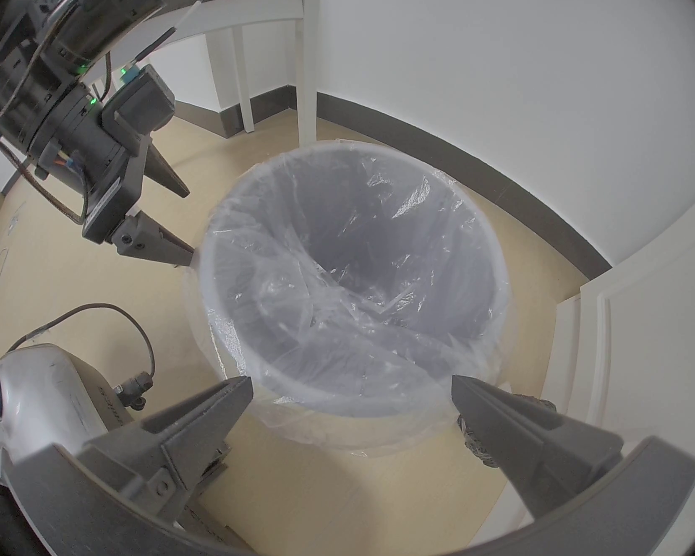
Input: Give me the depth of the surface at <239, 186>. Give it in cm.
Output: It's 15.8 cm away.
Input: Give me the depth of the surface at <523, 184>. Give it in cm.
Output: It's 45.1 cm away.
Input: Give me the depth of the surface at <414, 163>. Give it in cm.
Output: It's 19.2 cm away.
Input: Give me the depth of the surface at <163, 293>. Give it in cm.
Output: It's 34.6 cm away.
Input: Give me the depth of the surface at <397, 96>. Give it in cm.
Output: It's 48.1 cm away.
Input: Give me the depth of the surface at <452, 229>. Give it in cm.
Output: It's 18.5 cm away.
